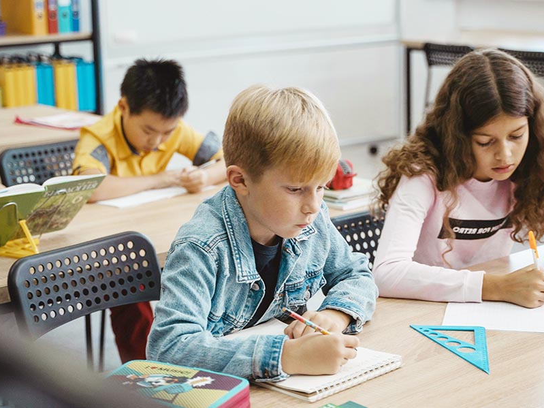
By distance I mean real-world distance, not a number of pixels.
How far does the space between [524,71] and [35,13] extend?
323 cm

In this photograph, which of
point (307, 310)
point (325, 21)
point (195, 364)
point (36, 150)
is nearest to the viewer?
point (195, 364)

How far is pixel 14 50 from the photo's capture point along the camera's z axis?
4860 mm

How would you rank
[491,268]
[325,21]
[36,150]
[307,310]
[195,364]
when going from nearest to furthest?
1. [195,364]
2. [307,310]
3. [491,268]
4. [36,150]
5. [325,21]

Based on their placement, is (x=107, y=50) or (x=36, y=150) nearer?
(x=36, y=150)

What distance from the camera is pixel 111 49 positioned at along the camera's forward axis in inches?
198

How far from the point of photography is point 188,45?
534cm

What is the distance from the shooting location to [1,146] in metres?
2.87

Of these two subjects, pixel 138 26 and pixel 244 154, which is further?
pixel 138 26

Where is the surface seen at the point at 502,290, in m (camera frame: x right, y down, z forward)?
(0.41, 0.15, 1.52)

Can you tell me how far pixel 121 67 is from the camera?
508 cm

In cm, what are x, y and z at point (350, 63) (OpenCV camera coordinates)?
(56, -101, 610)

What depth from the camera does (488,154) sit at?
1792 mm

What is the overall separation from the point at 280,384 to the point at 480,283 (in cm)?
55

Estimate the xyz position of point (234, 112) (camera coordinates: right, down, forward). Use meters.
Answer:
(-0.06, -0.14, 1.29)

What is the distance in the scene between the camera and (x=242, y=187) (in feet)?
4.33

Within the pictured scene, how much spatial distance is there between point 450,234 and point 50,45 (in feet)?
12.0

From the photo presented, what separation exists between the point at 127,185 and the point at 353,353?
145 cm

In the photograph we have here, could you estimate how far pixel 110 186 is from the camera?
245cm

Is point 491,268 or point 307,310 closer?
point 307,310

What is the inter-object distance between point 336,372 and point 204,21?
4466 mm

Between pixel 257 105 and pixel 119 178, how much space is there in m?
1.31

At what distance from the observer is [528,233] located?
5.67 ft
